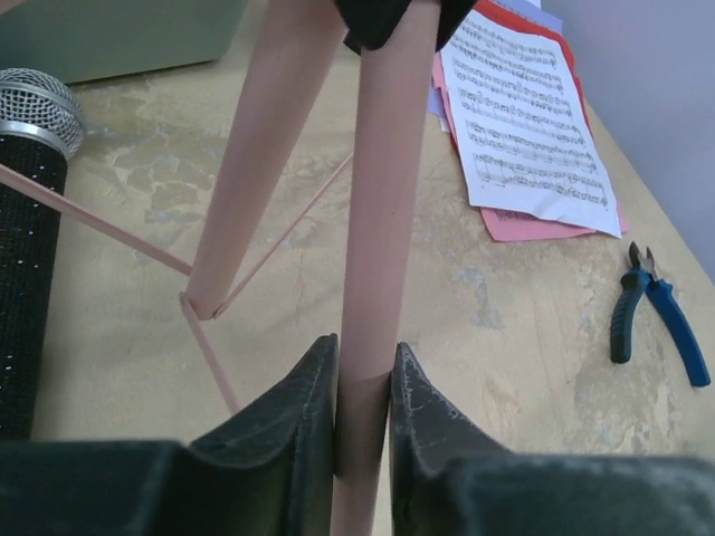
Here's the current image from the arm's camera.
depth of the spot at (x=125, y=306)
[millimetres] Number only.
276

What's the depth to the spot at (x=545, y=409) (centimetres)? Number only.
36.3

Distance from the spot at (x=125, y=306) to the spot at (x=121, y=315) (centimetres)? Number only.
0.6

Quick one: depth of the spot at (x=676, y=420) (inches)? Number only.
16.4

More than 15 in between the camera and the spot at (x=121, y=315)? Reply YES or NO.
NO

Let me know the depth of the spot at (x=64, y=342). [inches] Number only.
10.1

